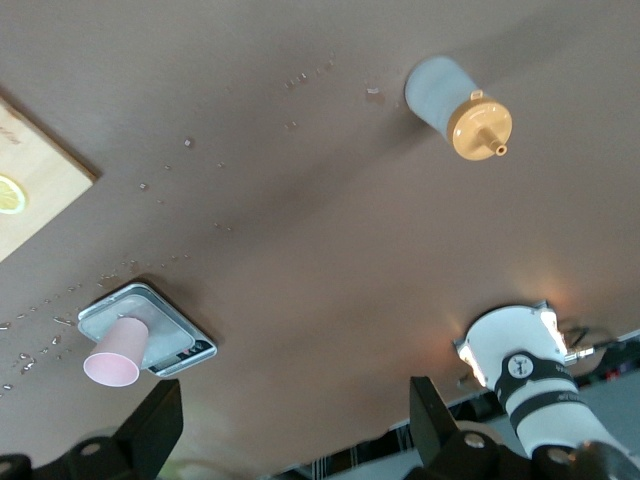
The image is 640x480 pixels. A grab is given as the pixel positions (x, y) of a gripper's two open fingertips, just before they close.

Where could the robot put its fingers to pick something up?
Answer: [[442, 153], [503, 89]]

